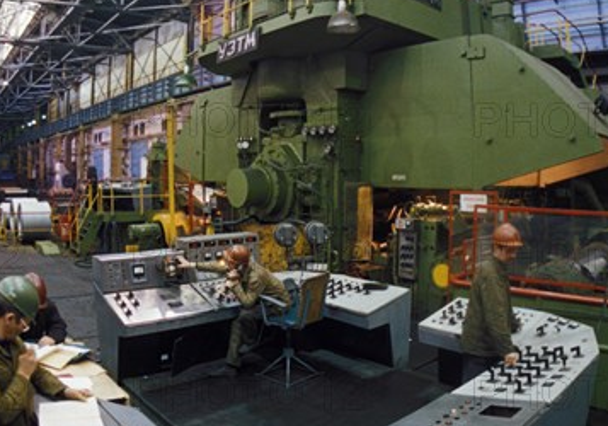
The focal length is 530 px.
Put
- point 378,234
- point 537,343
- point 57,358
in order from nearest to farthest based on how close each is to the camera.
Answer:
1. point 57,358
2. point 537,343
3. point 378,234

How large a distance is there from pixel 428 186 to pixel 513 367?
4.88 metres

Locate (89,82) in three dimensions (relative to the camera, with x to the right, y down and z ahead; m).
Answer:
(-12.00, -7.31, 29.22)

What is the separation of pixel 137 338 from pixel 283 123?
5475mm

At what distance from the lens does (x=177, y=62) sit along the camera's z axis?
20.4 m

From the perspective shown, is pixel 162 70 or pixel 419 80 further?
pixel 162 70

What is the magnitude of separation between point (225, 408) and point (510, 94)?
549 centimetres

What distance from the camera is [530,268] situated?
19.3 ft

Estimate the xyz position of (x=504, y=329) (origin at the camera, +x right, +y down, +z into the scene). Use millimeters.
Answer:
(1387, 799, 3732)

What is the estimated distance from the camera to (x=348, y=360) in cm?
628

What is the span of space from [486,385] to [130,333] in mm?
3023

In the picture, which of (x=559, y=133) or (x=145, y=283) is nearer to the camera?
(x=145, y=283)

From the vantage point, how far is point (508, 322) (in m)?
3.79

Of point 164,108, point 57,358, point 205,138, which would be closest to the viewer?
point 57,358

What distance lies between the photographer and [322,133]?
29.0 ft

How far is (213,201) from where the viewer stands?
12.5m

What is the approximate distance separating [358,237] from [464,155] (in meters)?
2.22

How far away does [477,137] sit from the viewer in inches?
302

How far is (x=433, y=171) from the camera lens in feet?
26.6

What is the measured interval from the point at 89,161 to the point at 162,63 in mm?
7803

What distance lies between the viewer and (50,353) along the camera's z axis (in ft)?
11.1

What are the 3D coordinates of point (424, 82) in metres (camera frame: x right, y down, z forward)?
(1.89, -2.05, 8.23)

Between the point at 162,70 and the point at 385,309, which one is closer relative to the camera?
the point at 385,309
